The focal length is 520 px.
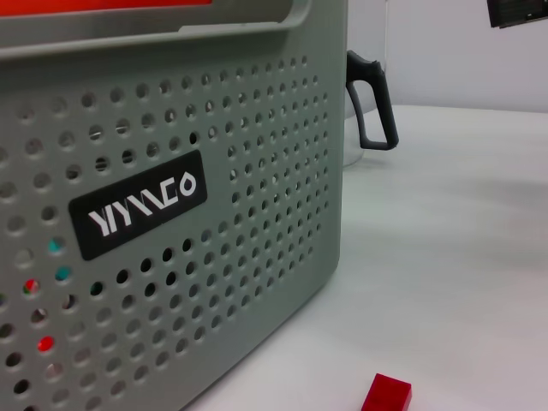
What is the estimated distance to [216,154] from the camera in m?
0.208

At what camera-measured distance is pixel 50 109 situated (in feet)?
0.493

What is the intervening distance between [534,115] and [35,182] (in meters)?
0.768

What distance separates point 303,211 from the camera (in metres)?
0.271

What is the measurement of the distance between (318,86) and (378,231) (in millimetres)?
173

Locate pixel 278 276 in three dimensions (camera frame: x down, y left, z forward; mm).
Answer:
(34, -5, 263)

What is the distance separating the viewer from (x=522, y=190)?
0.473 m

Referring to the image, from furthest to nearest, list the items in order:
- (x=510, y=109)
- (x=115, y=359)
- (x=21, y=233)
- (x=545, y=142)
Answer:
(x=510, y=109) → (x=545, y=142) → (x=115, y=359) → (x=21, y=233)

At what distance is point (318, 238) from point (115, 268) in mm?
140

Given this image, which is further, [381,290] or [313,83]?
[381,290]

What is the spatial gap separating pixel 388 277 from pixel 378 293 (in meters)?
0.022

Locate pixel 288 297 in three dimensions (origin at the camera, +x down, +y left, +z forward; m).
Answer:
(0.047, -0.011, 0.276)

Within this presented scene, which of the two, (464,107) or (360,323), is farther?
(464,107)

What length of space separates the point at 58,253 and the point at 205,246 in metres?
0.064

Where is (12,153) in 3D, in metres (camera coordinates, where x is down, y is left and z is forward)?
(-0.015, 0.070, 0.145)

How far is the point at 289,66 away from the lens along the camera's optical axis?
239 mm

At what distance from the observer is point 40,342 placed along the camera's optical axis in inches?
6.40

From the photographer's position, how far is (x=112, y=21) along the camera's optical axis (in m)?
0.416

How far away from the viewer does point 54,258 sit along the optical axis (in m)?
0.160

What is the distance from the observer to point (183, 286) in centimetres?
20.6

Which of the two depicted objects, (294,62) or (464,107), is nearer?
(294,62)

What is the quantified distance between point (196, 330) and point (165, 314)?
21mm

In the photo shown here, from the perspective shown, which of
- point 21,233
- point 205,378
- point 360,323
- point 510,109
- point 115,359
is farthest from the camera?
point 510,109
